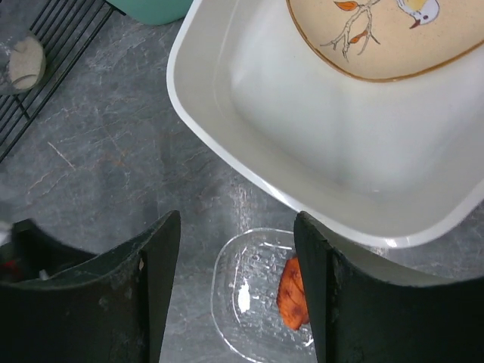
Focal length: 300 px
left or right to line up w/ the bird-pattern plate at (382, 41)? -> right
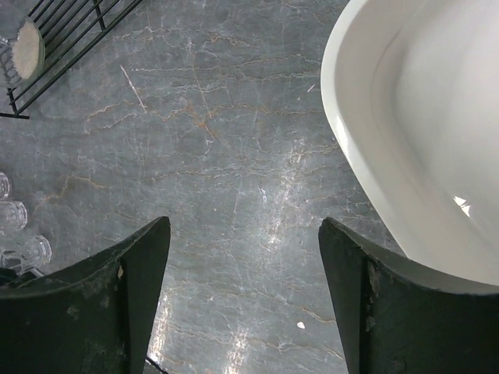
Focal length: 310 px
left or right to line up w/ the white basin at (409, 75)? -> right
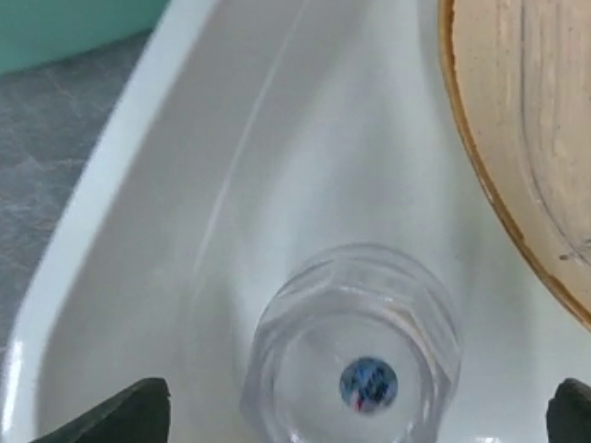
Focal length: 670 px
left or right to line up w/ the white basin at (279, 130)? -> left
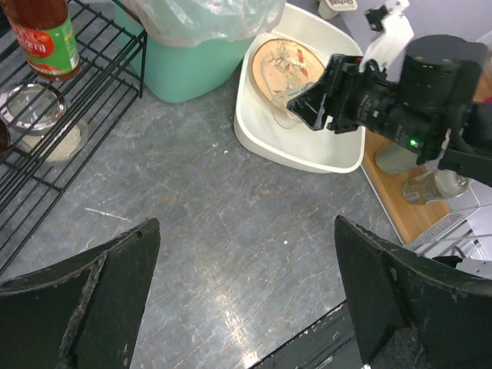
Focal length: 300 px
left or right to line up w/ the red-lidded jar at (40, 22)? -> left
